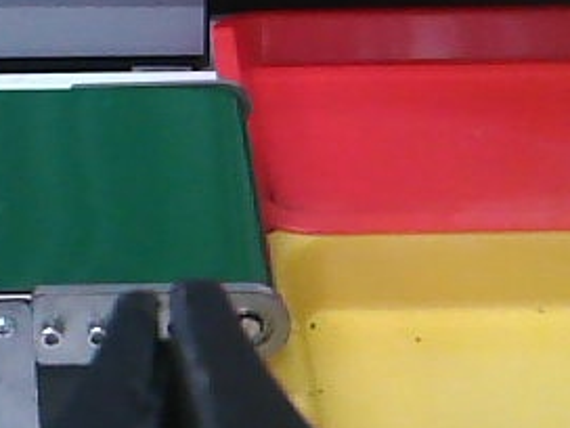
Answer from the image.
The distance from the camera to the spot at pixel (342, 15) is 634mm.
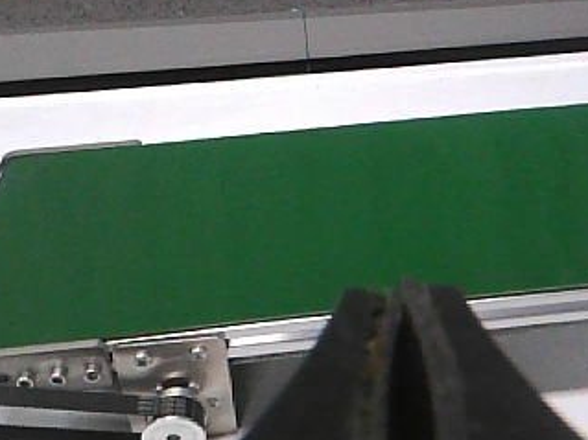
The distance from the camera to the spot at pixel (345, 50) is 702mm.
